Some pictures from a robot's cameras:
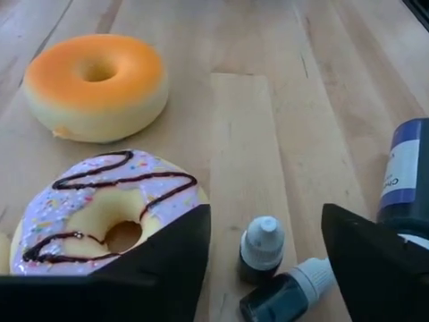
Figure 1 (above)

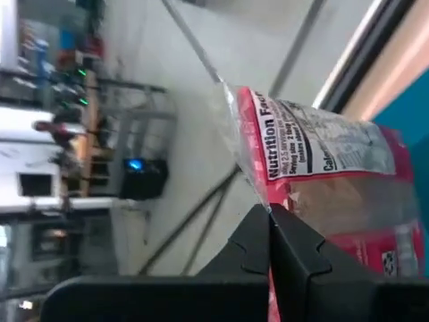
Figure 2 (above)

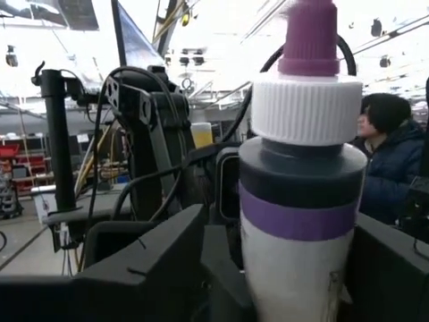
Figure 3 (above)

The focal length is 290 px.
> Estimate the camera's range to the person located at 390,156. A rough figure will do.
101 cm.
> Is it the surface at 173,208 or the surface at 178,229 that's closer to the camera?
The surface at 178,229.
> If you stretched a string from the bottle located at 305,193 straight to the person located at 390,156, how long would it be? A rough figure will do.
114 cm.
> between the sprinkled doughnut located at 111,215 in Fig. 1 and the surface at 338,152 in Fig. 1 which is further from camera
The surface at 338,152 in Fig. 1.
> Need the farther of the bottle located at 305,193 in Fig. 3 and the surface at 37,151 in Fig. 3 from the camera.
The surface at 37,151 in Fig. 3.
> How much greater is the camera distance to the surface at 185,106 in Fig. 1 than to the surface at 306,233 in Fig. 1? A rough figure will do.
5 cm.
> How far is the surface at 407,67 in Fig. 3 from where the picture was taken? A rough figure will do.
446 cm.
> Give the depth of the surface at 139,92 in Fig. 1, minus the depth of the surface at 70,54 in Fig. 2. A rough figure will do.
-464 cm.
